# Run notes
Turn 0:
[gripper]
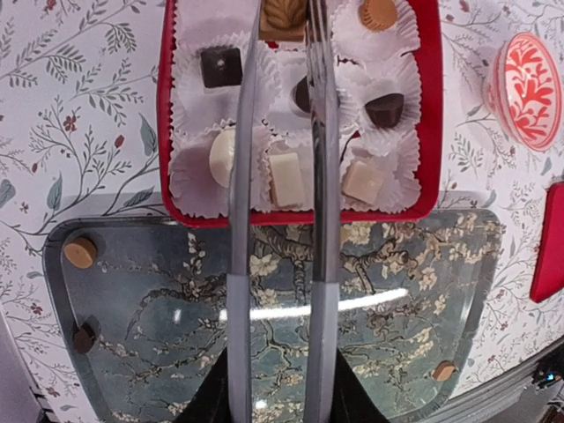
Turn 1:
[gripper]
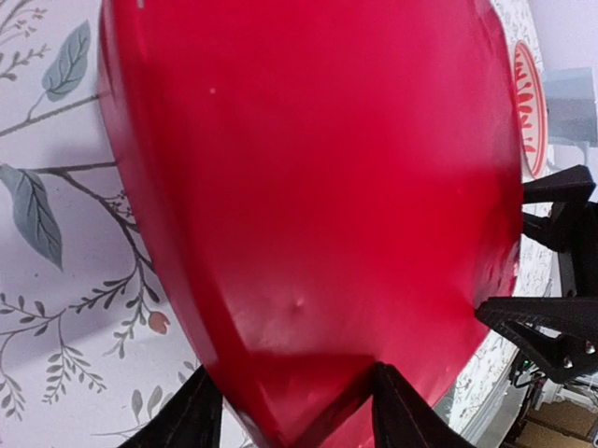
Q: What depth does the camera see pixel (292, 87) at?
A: Around 71 millimetres.
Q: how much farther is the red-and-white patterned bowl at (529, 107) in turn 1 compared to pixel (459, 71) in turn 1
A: Around 121 millimetres.
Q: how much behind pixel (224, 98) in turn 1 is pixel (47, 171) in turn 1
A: Around 23 millimetres.
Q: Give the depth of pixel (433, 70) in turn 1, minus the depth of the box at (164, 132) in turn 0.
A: -69 millimetres.
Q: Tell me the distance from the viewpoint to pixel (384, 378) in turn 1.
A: Around 85 millimetres.
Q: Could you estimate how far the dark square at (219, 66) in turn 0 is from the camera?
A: Around 188 millimetres.
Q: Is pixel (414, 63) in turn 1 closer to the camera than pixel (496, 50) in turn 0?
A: Yes.
